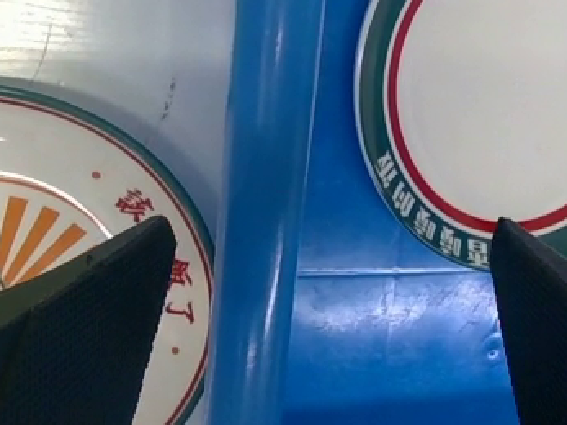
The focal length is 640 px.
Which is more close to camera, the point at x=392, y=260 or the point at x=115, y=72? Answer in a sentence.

Weighing the point at x=392, y=260 against the point at x=115, y=72 for camera distance, the nearer is the point at x=115, y=72.

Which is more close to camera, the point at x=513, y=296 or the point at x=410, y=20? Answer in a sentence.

Weighing the point at x=513, y=296 against the point at x=410, y=20 for camera distance, the nearer is the point at x=513, y=296.

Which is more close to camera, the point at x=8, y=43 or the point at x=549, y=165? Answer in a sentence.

Weighing the point at x=8, y=43 against the point at x=549, y=165 for camera distance, the nearer is the point at x=8, y=43.

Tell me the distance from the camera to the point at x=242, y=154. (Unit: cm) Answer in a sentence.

Looking through the camera, the point at x=242, y=154 is about 15.6 cm away.

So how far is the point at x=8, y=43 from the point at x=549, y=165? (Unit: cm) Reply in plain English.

Straight-line distance, the point at x=8, y=43 to the point at x=549, y=165: 26.7 cm.

